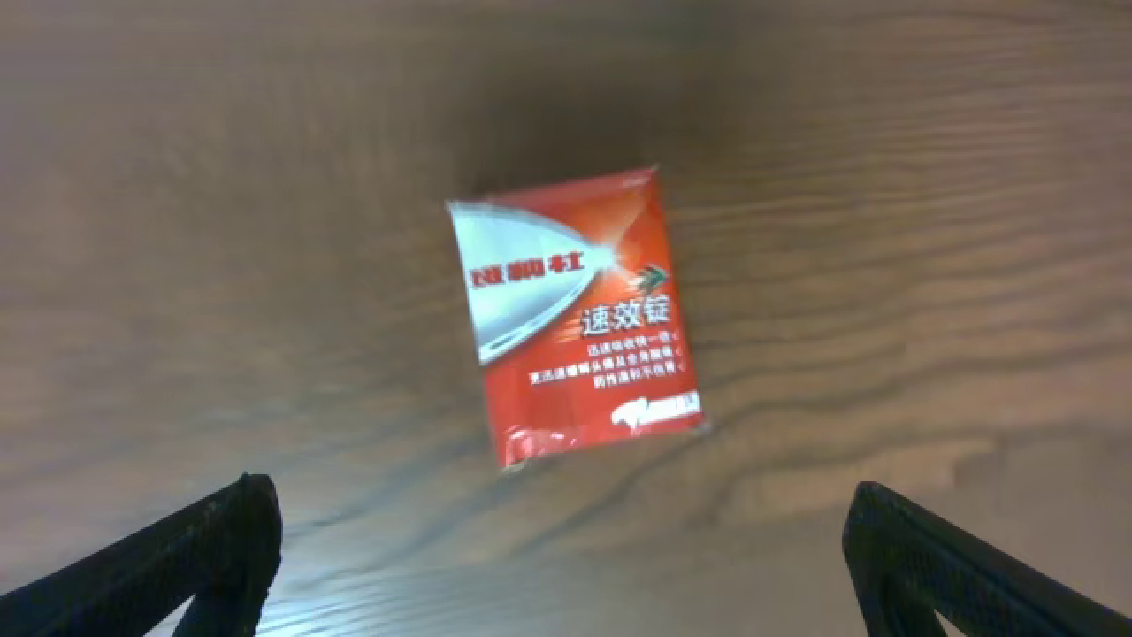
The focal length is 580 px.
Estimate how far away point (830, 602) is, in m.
0.227
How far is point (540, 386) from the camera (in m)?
0.181
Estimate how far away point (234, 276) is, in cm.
20.4
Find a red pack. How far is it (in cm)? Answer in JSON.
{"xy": [563, 245], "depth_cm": 18.4}
